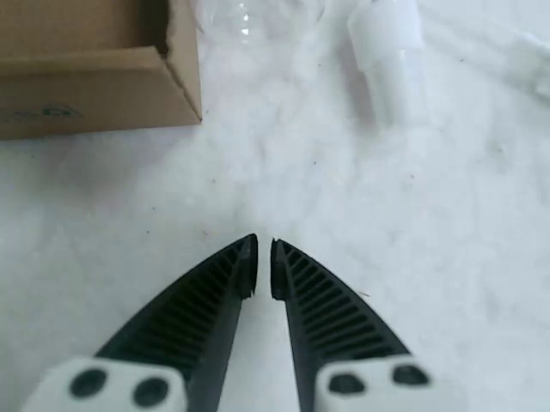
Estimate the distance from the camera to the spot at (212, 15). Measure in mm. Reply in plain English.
The distance between the lens and the spot at (212, 15) is 146 mm.
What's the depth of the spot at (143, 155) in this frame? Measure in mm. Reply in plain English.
The camera sees the spot at (143, 155) at a depth of 145 mm.
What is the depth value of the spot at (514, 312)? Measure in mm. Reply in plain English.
The estimated depth of the spot at (514, 312) from the camera is 146 mm.
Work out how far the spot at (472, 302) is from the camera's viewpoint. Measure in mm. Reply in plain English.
The spot at (472, 302) has a depth from the camera of 146 mm.
